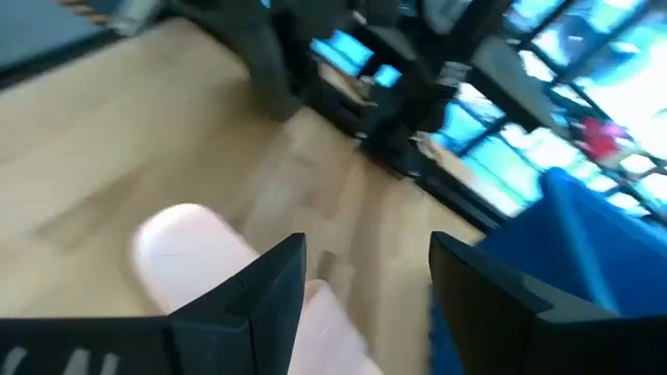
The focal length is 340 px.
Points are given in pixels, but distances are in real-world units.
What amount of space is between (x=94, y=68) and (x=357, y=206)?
34.7 centimetres

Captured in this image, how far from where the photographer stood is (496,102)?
81.5cm

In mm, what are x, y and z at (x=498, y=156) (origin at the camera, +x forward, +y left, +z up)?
(3067, -1456, 292)

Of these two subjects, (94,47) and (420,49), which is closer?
(94,47)

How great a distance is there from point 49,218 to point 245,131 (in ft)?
0.745

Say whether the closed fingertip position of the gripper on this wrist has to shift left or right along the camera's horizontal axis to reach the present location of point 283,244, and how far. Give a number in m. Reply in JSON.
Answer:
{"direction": "left", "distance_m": 0.026}

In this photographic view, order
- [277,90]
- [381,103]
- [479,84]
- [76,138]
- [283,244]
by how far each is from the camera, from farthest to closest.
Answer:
[479,84] → [381,103] → [277,90] → [76,138] → [283,244]

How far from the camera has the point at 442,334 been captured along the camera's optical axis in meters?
0.383

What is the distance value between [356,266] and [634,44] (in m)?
3.823

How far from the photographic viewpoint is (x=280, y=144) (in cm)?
46.0

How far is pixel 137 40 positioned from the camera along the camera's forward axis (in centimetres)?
41.8

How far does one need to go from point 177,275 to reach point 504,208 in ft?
2.139

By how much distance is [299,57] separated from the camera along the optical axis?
353mm

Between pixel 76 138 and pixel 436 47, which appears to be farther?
pixel 436 47

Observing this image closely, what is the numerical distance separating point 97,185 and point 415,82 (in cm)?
39.8

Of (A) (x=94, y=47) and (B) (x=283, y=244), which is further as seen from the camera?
(A) (x=94, y=47)

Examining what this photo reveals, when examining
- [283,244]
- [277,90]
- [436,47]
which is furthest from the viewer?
[436,47]

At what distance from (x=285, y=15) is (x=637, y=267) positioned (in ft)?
1.606

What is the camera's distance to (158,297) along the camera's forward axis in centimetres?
25.3

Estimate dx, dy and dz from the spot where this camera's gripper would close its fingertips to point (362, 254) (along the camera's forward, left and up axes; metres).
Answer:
(0.314, -0.019, -0.063)

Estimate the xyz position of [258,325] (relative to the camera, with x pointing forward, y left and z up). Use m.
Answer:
(0.062, 0.015, -0.025)

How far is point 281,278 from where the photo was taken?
0.248ft

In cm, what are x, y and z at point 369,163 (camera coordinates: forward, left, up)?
(55.7, -5.1, 4.3)

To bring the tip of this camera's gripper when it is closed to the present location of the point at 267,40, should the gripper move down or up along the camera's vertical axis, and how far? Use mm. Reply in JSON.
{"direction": "up", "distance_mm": 157}

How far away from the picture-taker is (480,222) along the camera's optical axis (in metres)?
0.615

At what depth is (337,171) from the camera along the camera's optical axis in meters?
0.496

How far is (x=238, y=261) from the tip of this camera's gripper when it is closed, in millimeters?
210
